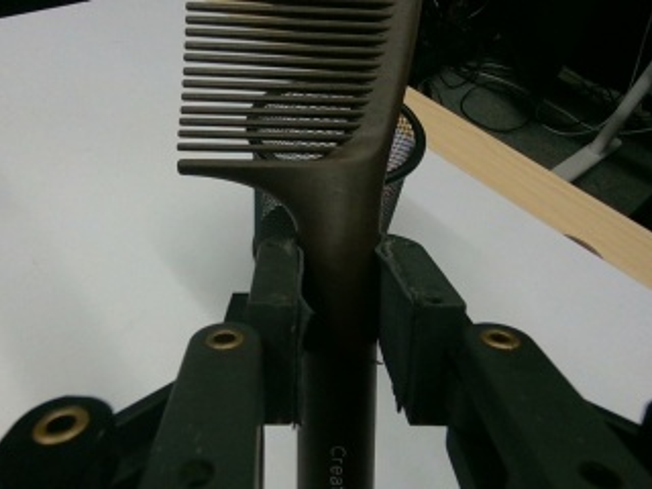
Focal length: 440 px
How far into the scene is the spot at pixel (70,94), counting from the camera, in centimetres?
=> About 37.5 cm
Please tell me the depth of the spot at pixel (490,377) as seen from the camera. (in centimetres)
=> About 6.2 cm
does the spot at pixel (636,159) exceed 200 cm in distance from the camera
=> No
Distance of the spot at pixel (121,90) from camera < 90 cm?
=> Yes
